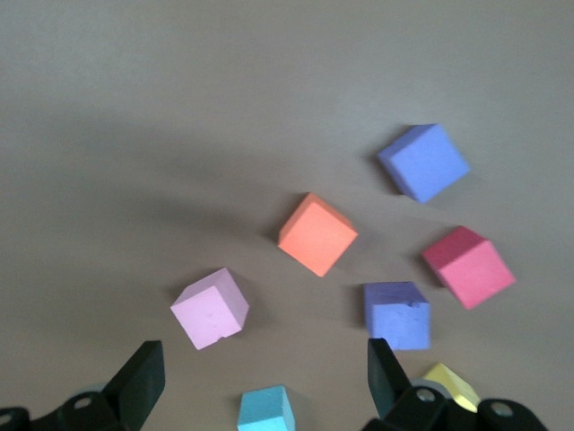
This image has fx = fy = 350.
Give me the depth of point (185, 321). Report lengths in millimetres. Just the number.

392

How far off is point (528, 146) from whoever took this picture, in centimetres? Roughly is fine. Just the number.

40

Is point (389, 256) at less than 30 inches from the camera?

yes

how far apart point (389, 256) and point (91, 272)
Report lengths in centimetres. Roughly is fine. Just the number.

38

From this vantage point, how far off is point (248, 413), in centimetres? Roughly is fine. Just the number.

44

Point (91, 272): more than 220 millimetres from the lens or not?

yes

